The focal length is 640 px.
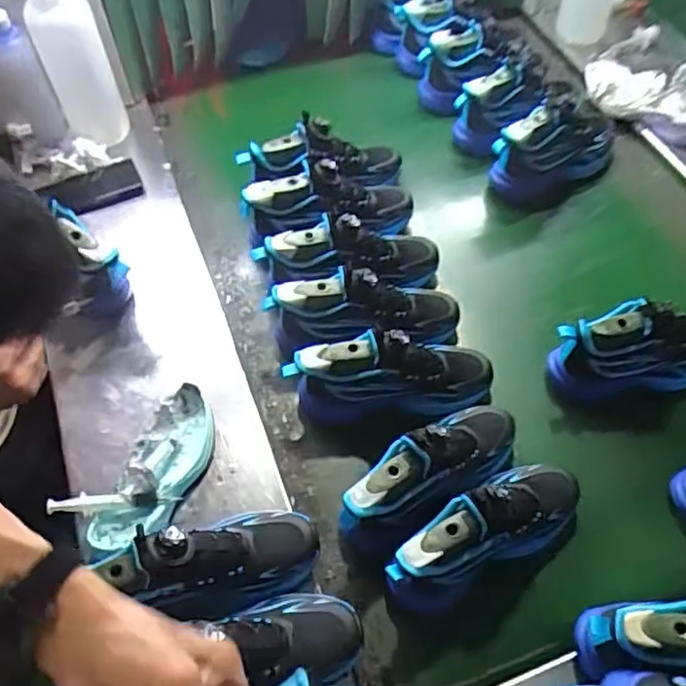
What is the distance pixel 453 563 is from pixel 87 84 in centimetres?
96.8

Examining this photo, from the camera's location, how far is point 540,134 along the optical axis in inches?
37.86

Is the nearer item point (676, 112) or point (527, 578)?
point (527, 578)

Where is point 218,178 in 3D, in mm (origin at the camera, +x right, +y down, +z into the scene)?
(-216, -284, 1139)

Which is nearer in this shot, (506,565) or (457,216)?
(506,565)

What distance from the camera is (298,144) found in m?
0.96

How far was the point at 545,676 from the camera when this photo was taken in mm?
624

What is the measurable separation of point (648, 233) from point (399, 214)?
367 millimetres

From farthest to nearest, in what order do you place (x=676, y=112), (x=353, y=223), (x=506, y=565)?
(x=676, y=112) → (x=353, y=223) → (x=506, y=565)

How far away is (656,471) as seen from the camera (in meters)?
0.78

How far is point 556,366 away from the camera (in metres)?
0.83

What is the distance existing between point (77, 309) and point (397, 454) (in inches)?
19.49

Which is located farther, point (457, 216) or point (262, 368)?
point (457, 216)

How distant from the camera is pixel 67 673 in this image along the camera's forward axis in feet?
1.13

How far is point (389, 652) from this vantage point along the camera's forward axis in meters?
0.67

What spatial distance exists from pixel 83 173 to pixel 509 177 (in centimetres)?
69.7

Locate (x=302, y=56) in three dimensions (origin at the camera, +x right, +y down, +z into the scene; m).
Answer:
(-0.074, -0.524, 1.218)

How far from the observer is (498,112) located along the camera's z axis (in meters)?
1.05

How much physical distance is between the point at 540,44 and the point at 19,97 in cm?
89.8

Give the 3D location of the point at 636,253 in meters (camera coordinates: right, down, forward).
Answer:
(0.426, -0.129, 0.929)

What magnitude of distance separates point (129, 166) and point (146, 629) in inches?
35.89

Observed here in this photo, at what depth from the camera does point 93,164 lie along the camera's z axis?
42.91 inches

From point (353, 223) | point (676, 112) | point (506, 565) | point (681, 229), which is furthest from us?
point (676, 112)
